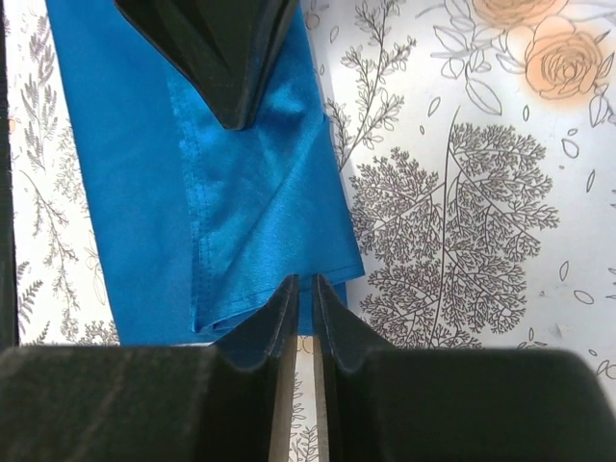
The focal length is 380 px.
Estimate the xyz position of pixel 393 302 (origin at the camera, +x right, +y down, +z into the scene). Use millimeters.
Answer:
(40, 31, 176)

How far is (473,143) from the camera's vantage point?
163 millimetres

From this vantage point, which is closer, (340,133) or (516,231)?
(516,231)

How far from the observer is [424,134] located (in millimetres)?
171

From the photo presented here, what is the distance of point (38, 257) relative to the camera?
0.267m

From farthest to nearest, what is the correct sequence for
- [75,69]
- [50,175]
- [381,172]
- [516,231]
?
1. [50,175]
2. [75,69]
3. [381,172]
4. [516,231]

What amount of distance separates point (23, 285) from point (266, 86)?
236mm

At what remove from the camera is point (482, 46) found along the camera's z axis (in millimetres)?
162

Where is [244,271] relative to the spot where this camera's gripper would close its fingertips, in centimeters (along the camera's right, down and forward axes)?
(-2.8, -0.2, 2.6)

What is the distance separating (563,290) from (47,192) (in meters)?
0.312

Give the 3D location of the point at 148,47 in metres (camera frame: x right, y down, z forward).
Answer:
(-0.092, -0.108, 0.216)

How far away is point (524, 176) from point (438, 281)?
0.186ft

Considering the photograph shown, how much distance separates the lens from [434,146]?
0.555 feet

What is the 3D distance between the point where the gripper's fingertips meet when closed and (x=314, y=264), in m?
0.017

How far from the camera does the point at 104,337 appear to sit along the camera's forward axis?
244 millimetres

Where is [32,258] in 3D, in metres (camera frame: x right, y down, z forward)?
(-0.199, 0.017, 0.270)

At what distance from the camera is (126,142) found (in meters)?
0.220

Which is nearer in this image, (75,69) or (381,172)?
(381,172)

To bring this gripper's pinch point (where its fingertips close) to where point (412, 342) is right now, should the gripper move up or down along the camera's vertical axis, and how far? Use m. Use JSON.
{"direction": "down", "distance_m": 0.030}

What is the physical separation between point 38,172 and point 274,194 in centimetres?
20.0

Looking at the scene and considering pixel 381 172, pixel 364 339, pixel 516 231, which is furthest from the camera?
pixel 381 172

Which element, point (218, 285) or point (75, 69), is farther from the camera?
point (75, 69)

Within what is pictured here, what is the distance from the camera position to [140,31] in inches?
5.88

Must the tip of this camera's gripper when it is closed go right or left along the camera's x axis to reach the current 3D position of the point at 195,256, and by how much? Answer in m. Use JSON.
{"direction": "left", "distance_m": 0.060}

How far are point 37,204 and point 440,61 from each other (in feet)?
0.910

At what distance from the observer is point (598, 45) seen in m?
0.147
